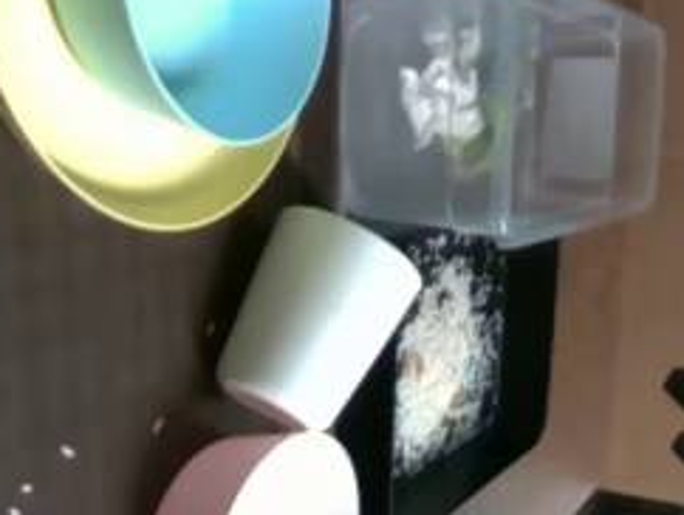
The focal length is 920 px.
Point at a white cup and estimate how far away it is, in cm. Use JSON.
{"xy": [337, 281], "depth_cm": 40.7}
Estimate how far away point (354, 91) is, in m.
0.470
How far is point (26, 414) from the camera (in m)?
0.334
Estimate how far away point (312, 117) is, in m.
0.461
